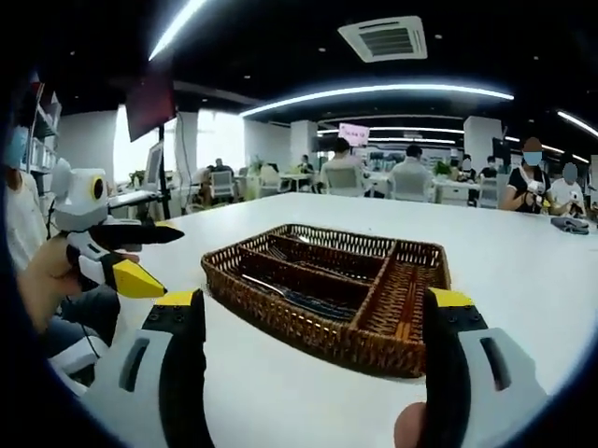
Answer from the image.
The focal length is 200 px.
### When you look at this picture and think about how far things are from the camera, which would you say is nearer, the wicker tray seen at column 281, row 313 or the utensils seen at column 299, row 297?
Going with the wicker tray.

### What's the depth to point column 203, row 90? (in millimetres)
It's 3161mm away.

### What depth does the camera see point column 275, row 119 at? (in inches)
I'd estimate 217.3in.

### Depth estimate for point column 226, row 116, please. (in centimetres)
It's roughly 457.0cm from the lens.

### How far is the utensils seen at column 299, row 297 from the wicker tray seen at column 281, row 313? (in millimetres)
Roughly 75mm in a straight line.

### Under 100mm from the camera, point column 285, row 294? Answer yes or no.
No.

